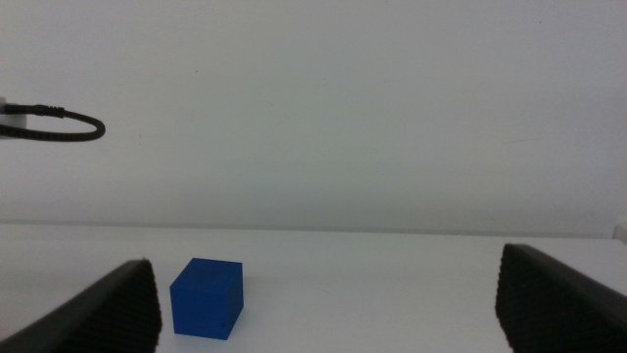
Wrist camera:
what depth is the point at (74, 327) at
A: 15.7 centimetres
B: 52.9 centimetres
C: 28.8 centimetres
D: 8.5 centimetres
Answer: D
What distance is the point at (331, 216) from the camera at?
A: 65.1 centimetres
B: 23.9 centimetres
C: 39.4 centimetres
Answer: A
Can you tell if the point at (60, 151) is more than 40 centimetres away from the camera?
A: Yes
B: No
Answer: A
Work out how far the point at (181, 221) is from the camera's viewpoint.
A: 15.5 centimetres
B: 25.1 centimetres
C: 40.6 centimetres
D: 65.7 centimetres
Answer: D
Work out how far the point at (17, 226) is from the camera's viewpoint.
A: 118.7 centimetres
B: 235.7 centimetres
C: 59.8 centimetres
D: 467.8 centimetres
Answer: C
Find the distance between the point at (523, 196) and the camera.
A: 63.5 centimetres
B: 43.6 centimetres
C: 134.9 centimetres
D: 92.5 centimetres
Answer: A
Tell me the distance between the point at (60, 151) and the point at (523, 196).
A: 39.8 centimetres
B: 65.5 centimetres
C: 107.8 centimetres
D: 177.4 centimetres
Answer: B
